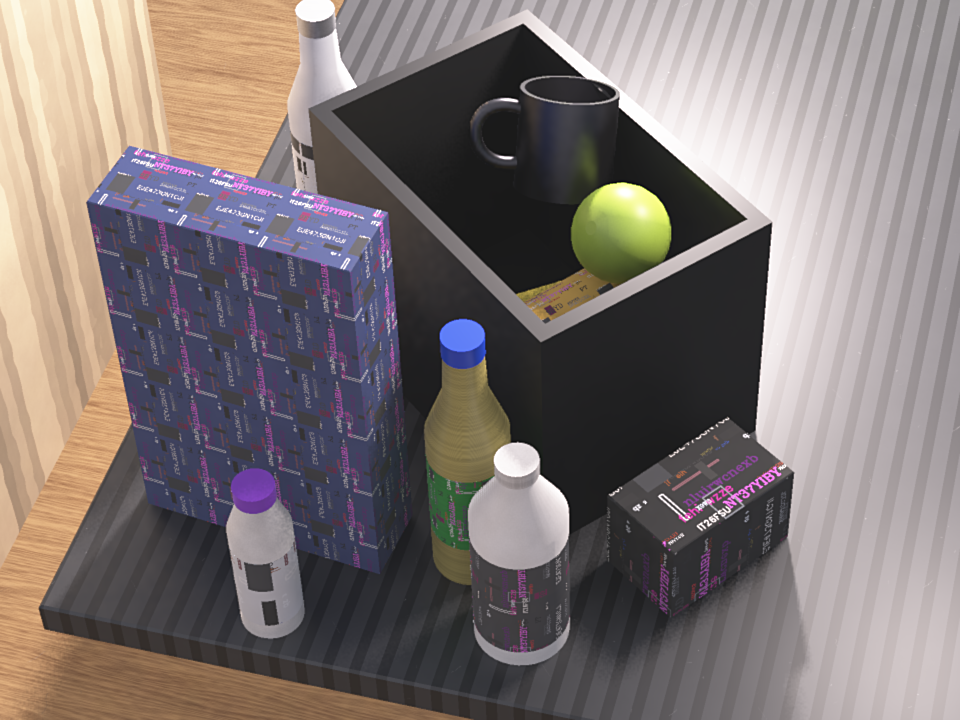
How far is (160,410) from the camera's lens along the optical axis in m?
1.683

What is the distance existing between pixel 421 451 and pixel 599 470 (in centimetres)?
16.1

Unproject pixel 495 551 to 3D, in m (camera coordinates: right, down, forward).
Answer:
(0.010, 0.129, 1.573)

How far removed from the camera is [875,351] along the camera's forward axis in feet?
6.104

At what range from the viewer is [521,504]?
1559 millimetres

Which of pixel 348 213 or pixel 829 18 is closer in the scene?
pixel 348 213

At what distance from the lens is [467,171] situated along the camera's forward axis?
1878mm

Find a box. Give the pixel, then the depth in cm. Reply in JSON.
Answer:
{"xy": [257, 348], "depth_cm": 158.8}

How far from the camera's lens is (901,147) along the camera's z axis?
2.027 meters

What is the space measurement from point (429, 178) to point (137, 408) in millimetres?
319

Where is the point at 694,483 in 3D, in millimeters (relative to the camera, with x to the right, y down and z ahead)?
(153, 88, 1674)

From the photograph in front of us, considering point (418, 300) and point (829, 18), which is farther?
point (829, 18)

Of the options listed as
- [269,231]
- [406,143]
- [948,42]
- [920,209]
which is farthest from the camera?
[948,42]

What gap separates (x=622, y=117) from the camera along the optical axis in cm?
174.1

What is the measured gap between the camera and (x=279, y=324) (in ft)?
5.121

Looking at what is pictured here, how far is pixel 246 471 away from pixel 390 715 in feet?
2.702

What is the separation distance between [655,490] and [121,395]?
45.52 inches

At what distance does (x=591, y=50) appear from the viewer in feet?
6.994
